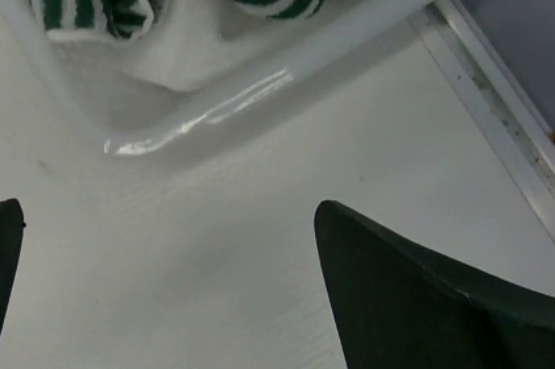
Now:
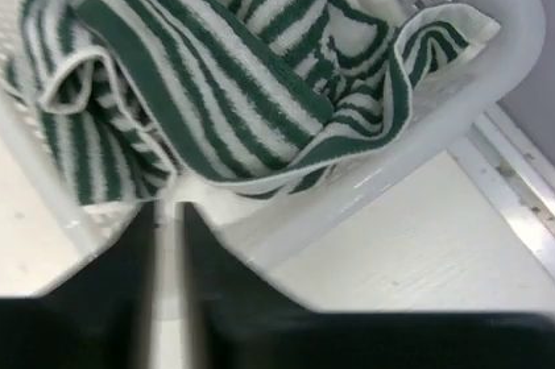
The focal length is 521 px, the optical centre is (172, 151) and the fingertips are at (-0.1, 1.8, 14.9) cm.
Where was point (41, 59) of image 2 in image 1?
out of view
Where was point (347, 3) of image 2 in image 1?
out of view
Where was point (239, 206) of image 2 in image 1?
[218, 52]
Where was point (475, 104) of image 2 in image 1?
out of view
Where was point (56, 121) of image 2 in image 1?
out of view
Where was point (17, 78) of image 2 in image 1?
out of view
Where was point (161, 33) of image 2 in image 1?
out of view
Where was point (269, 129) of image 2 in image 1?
out of view
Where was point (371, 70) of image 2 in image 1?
out of view
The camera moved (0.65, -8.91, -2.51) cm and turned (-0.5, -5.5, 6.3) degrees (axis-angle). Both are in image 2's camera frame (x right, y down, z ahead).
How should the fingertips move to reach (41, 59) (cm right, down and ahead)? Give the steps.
Same point in image 1: out of view, so can't triangulate
Depth by eye ≈ 27.4 cm
Right of the camera = (x - centre x) × depth / focal length = (41 - 172) × 27.4 / 521 = -6.9 cm
Down from the camera = (y - centre y) × depth / focal length = (59 - 151) × 27.4 / 521 = -4.8 cm
Offset = (right, down, depth) - fingertips = (-6.9, -4.8, 27.4) - (-0.1, 1.8, 14.9) = (-6.8, -6.6, 12.5) cm
Between the fingers? no
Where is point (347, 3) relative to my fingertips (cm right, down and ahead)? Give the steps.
Same point in image 1: out of view, so can't triangulate
Depth by eye ≈ 31.0 cm
Right of the camera = (x - centre x) × depth / focal length = (347 - 172) × 31.0 / 521 = 10.4 cm
Down from the camera = (y - centre y) × depth / focal length = (3 - 151) × 31.0 / 521 = -8.8 cm
Offset = (right, down, depth) - fingertips = (10.4, -8.8, 31.0) - (-0.1, 1.8, 14.9) = (10.5, -10.6, 16.1) cm
Between the fingers? no
